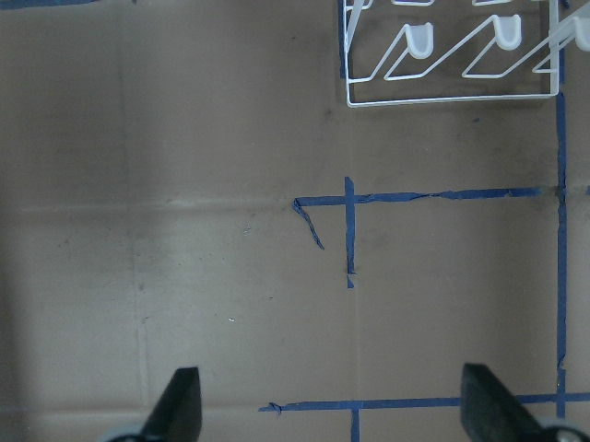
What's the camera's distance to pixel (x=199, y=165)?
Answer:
19.2 in
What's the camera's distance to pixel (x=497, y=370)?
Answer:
19.4 in
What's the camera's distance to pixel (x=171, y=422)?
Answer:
4.5 in
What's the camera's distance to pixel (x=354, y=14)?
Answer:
16.1 in
